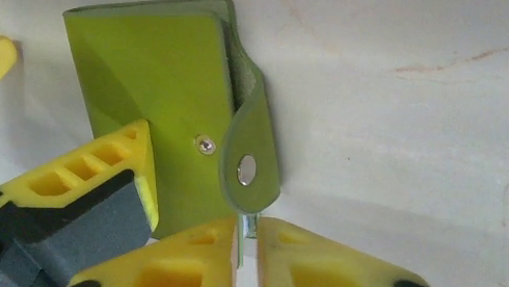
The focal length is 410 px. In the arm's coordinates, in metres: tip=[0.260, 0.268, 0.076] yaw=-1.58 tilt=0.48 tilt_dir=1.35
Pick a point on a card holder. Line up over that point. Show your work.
Card holder: pixel (150, 85)
Spot straight below the gripper: (326, 127)
Offset right in the image ≈ -0.067 m
Offset up in the image ≈ 0.009 m
Image right, in the arm's axes = (cos(yaw), sin(yaw)) = (cos(-1.58), sin(-1.58)) = (-0.009, -1.000)
Image up, in the arm's axes = (-sin(yaw), cos(yaw)) = (1.000, -0.009)
Move = offset right × image right + offset up × image up = -0.067 × (-0.009, -1.000) + 0.009 × (1.000, -0.009) = (0.010, 0.067) m
New position = tip + move = (0.260, 0.268) + (0.010, 0.067) = (0.270, 0.335) m
Distance to move = √(0.010² + 0.067²) = 0.068 m
Lined up to begin with (within 0.02 m)? 0.068 ≥ 0.02, so no
